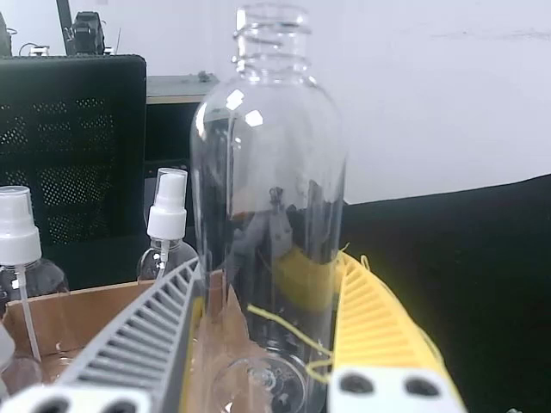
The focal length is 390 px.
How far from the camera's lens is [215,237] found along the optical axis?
10.7 cm

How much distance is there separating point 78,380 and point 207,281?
0.041 metres

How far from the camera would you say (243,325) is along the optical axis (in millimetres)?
110

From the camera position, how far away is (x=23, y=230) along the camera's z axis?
214mm

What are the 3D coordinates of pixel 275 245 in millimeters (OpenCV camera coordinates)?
(3, 11, 103)

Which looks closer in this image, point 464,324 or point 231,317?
point 231,317

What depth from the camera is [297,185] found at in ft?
0.324

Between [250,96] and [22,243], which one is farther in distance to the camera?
[22,243]

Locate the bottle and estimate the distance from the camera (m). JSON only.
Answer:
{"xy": [269, 163], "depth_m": 0.097}

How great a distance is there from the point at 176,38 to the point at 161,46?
6.9 centimetres

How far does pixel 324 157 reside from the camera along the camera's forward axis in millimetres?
100

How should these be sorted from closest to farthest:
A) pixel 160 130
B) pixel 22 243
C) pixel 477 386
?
pixel 22 243 < pixel 477 386 < pixel 160 130

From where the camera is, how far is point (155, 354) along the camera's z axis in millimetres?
86

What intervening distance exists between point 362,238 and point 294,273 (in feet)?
1.348

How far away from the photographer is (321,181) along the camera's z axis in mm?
101

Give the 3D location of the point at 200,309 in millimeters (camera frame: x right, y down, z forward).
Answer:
(-19, 31, 112)

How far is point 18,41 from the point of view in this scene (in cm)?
152.9

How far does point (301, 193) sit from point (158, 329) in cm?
4.8
